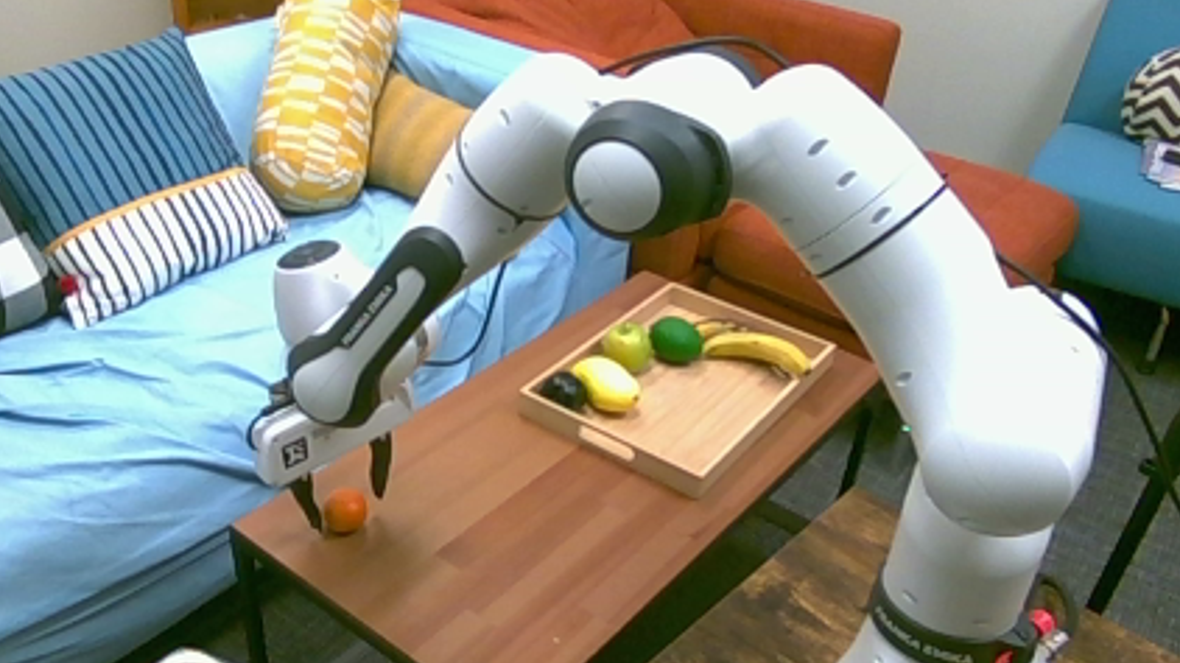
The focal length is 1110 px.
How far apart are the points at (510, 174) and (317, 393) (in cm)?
28.7
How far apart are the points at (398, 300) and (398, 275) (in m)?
0.02
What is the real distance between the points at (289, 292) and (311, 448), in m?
0.20
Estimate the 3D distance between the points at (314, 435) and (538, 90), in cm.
50.3
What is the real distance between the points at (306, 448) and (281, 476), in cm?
4.1
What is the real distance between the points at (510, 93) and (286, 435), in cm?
47.3
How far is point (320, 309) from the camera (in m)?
1.13
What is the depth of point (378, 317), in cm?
99.7
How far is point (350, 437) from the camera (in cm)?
126.1
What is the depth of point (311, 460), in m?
1.24
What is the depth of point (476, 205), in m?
0.94
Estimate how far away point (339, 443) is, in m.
1.25
